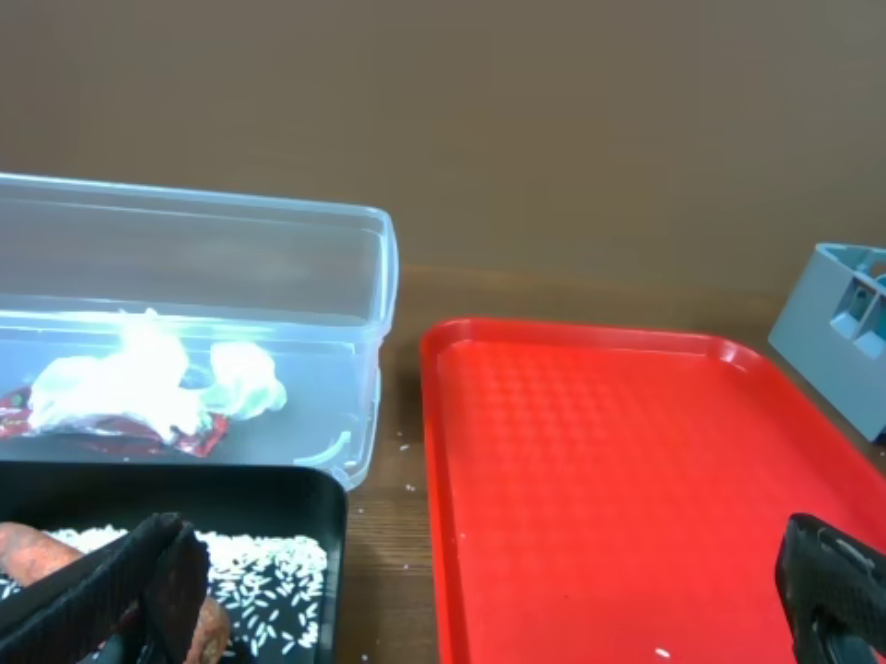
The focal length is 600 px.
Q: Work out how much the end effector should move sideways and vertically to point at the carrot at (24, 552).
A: 19.4 cm left / 11.8 cm down
